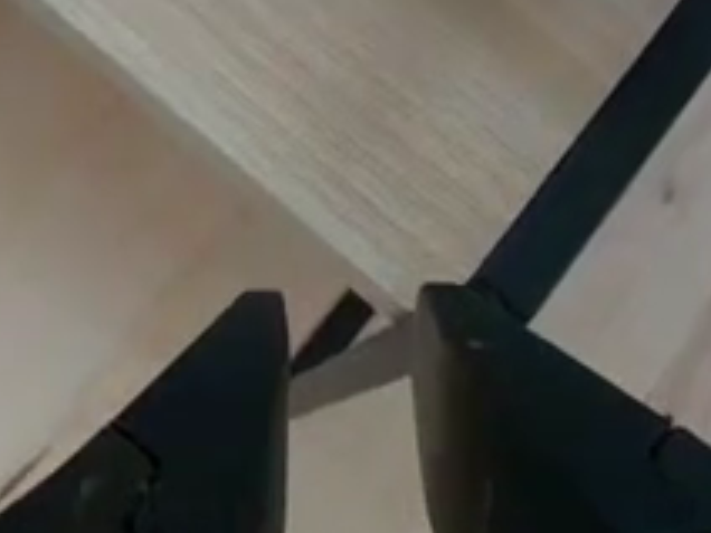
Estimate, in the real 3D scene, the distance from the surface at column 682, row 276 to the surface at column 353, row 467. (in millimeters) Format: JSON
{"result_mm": 127}
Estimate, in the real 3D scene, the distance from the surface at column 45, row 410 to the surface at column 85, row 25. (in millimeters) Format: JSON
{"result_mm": 158}
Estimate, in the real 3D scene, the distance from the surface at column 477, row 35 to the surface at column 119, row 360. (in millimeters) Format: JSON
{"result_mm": 164}
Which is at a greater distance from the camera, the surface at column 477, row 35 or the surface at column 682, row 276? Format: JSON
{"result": "surface at column 682, row 276"}
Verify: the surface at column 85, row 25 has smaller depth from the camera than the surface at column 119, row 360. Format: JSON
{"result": true}
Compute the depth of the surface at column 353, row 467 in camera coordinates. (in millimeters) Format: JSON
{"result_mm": 336}
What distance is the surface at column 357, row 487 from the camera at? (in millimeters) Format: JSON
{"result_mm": 335}
